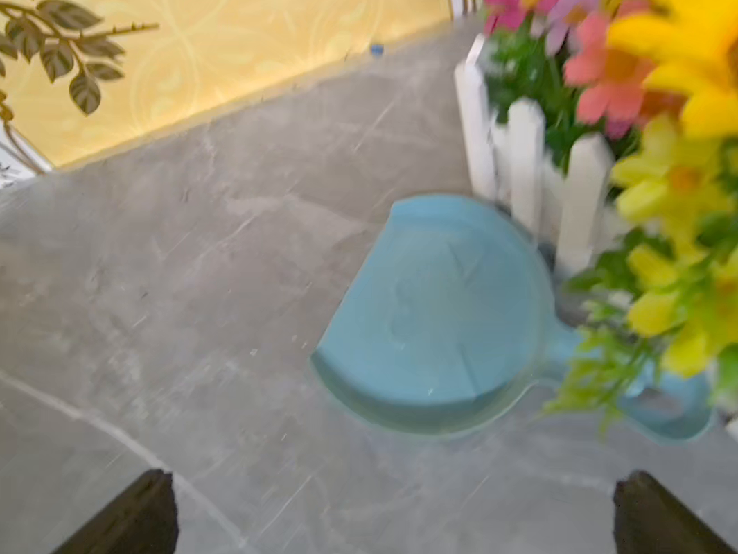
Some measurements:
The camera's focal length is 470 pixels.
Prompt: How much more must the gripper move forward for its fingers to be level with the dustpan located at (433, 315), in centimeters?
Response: 18.1 cm

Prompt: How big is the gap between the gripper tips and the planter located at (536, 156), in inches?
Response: 7.1 in

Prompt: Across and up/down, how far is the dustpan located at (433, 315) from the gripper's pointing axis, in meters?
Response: Right by 0.031 m / down by 0.091 m

